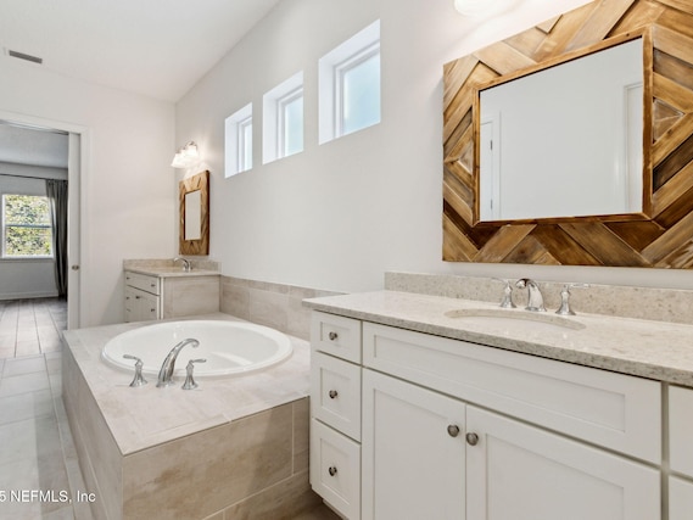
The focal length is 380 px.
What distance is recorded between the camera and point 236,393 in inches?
62.0

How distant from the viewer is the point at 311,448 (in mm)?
1432

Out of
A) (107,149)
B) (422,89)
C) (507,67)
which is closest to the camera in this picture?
(507,67)

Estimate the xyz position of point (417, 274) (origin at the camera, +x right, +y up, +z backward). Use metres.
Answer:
(0.31, -0.06, -1.63)

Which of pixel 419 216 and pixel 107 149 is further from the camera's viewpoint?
pixel 107 149

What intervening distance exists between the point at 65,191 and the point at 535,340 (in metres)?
8.98

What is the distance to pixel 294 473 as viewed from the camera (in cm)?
147

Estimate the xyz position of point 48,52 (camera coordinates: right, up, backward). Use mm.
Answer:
(-2479, 1720, -3151)

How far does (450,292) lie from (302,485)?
3.18 feet

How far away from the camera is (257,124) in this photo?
2.82 meters

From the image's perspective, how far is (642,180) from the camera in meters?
1.06

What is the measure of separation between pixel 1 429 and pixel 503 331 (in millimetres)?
2779

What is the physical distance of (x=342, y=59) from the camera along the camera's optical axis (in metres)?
2.21

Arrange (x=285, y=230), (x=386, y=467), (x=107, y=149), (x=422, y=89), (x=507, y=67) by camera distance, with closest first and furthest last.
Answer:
1. (x=386, y=467)
2. (x=507, y=67)
3. (x=422, y=89)
4. (x=285, y=230)
5. (x=107, y=149)

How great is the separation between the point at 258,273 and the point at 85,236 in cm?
210

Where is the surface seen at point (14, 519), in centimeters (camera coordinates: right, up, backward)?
(-130, -102, -148)

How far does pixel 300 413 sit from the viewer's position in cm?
151

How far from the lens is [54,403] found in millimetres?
2527

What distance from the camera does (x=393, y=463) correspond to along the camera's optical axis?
1.11 m

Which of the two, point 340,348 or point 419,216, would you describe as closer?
point 340,348

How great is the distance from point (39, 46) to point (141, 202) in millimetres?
1501

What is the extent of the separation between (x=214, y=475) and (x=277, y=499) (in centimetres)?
29

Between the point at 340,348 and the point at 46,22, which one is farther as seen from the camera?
the point at 46,22
